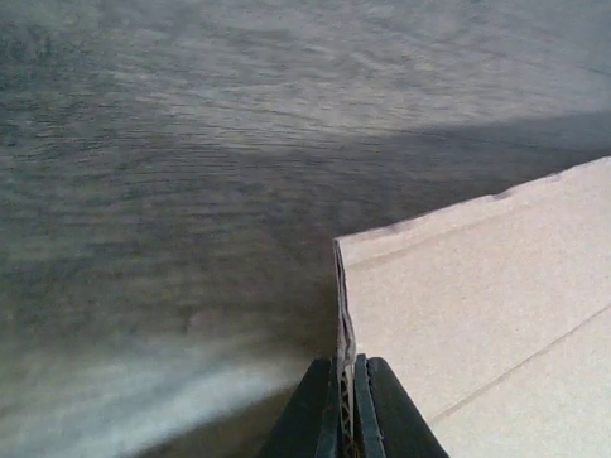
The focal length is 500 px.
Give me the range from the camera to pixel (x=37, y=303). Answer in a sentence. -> The distance between the lens and pixel (x=37, y=303) is 121 mm.
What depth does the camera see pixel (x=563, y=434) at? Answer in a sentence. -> The depth of pixel (x=563, y=434) is 202 mm.
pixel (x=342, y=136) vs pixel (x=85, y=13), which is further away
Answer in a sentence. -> In terms of distance to the camera, between pixel (x=342, y=136) and pixel (x=85, y=13) the larger belongs to pixel (x=342, y=136).
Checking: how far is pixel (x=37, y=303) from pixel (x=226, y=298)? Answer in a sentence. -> The estimated distance from pixel (x=226, y=298) to pixel (x=37, y=303) is 46 mm.
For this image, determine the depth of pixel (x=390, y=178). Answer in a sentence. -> In camera coordinates, pixel (x=390, y=178) has a depth of 172 mm.
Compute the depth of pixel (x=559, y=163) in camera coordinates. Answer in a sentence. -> Pixel (x=559, y=163) sits 218 mm from the camera.
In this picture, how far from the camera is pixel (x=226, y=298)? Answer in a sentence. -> The picture puts pixel (x=226, y=298) at a depth of 142 mm.
